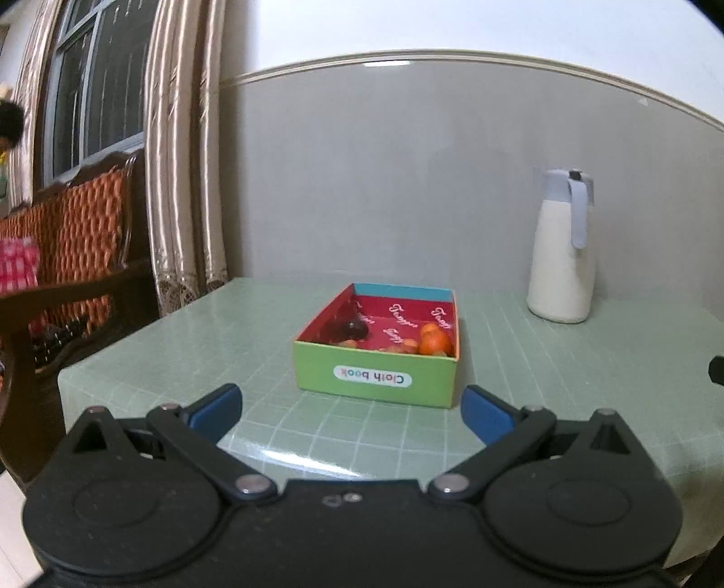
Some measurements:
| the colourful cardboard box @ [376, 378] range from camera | 0.322 metres |
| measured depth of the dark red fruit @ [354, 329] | 0.460 metres |
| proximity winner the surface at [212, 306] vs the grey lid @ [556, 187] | the grey lid @ [556, 187] |
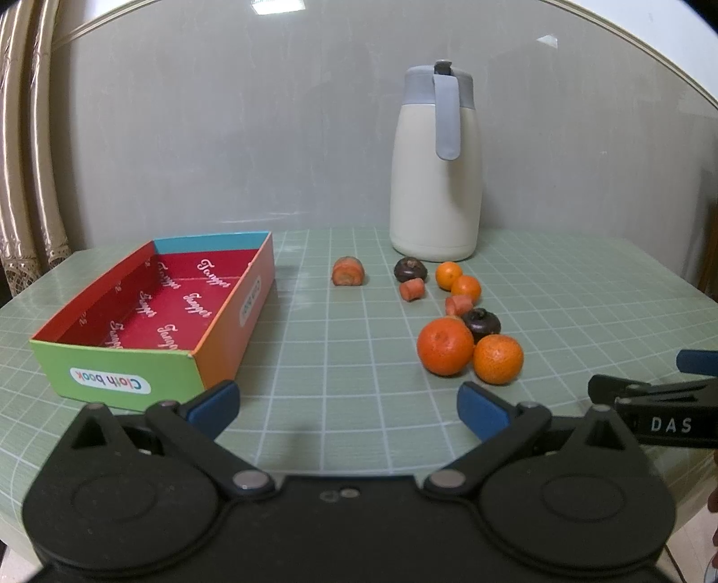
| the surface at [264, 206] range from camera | 0.585 metres |
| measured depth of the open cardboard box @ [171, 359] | 0.166 metres |
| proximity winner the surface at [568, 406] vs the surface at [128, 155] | the surface at [568, 406] |
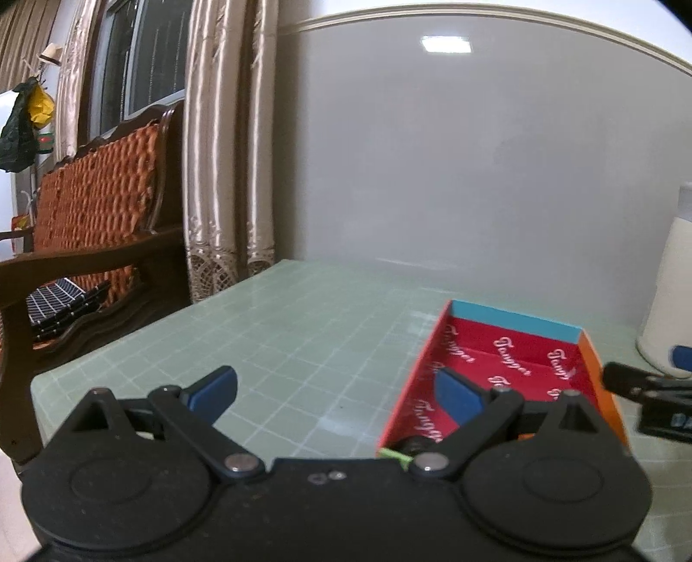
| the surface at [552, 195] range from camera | 0.438 metres |
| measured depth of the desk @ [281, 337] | 0.369 metres |
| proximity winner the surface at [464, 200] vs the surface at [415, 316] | the surface at [415, 316] |
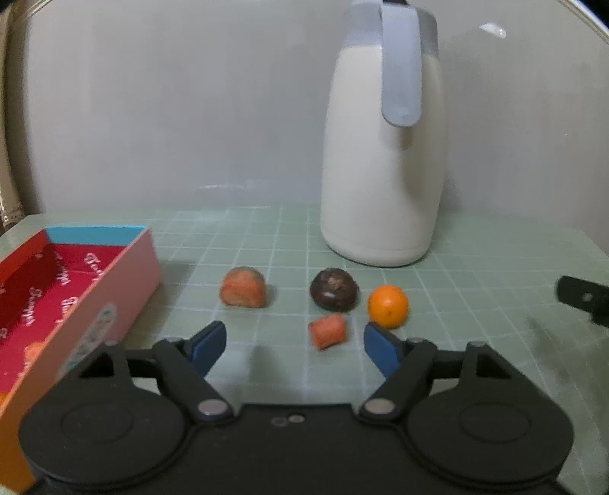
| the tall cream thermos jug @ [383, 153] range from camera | 0.215 metres |
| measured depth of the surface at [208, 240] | 0.322 metres |
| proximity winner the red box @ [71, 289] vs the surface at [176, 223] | the red box @ [71, 289] |
